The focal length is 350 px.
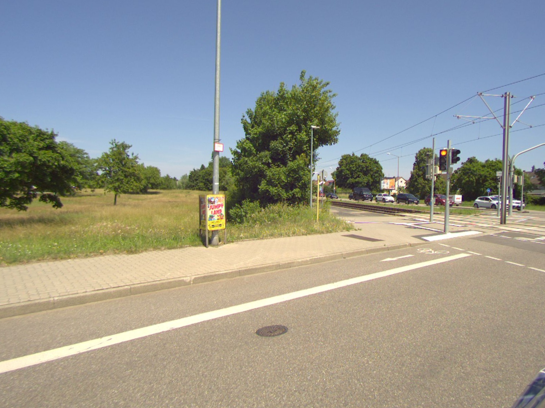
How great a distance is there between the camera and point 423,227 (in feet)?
48.7

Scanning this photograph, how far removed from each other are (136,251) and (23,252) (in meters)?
2.06

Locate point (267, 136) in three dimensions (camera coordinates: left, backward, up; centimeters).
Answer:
(33, -2450, 454)

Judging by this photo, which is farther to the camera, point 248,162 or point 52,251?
point 248,162

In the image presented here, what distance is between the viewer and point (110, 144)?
43.8 m

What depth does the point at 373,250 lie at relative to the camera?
9377mm

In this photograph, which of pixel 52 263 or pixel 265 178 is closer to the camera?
pixel 52 263

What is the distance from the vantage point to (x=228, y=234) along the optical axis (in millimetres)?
9929

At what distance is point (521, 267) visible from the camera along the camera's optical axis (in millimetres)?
7538

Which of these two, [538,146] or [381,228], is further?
[538,146]

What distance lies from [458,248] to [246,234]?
236 inches

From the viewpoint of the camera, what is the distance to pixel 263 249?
8522mm

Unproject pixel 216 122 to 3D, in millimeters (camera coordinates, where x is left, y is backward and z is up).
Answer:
(1406, -8879, 1990)

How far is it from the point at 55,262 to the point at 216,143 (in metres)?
4.29

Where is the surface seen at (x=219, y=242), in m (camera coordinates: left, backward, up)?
(1.34, -8.97, -0.95)

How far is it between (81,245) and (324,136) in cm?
2057

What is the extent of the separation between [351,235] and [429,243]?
7.60 feet

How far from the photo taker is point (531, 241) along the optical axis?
1195 centimetres

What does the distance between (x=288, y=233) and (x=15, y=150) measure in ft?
58.9

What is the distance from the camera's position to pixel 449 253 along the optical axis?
30.4ft

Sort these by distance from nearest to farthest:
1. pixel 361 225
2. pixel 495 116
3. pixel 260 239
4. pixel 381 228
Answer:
pixel 260 239 → pixel 381 228 → pixel 361 225 → pixel 495 116

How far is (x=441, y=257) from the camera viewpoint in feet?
28.1

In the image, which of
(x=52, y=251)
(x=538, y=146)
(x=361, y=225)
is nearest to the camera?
(x=52, y=251)
